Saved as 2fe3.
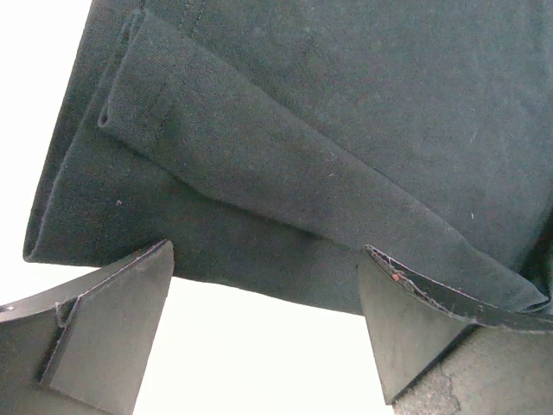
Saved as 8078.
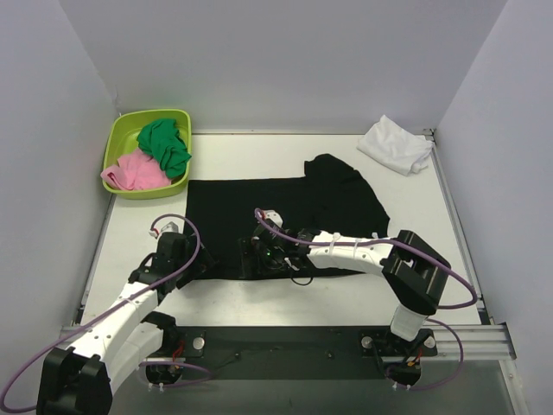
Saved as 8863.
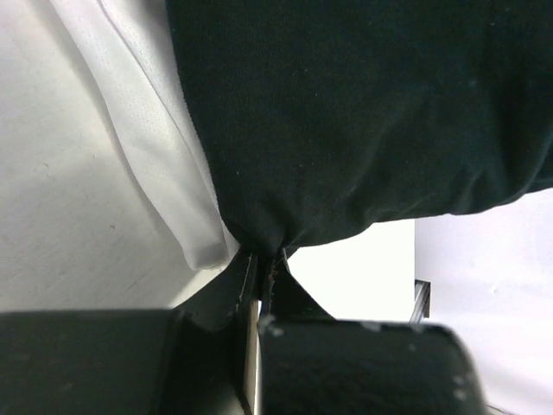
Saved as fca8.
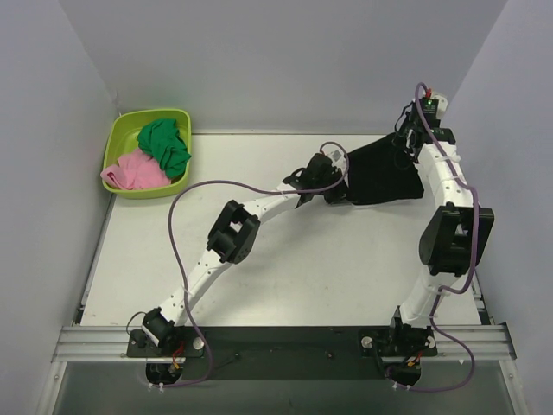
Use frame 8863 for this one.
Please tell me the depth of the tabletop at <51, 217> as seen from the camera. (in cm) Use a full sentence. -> The picture puts the tabletop at <51, 217> at a depth of 9.9 cm.
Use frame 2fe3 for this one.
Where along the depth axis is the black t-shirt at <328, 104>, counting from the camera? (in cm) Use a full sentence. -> The depth of the black t-shirt at <328, 104> is 16.3 cm.
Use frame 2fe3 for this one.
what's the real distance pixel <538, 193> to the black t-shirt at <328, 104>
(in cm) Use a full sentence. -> Between pixel <538, 193> and the black t-shirt at <328, 104>, the distance is 23.0 cm.
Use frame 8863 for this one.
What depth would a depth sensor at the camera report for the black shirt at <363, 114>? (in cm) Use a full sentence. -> The estimated depth of the black shirt at <363, 114> from the camera is 15.2 cm.
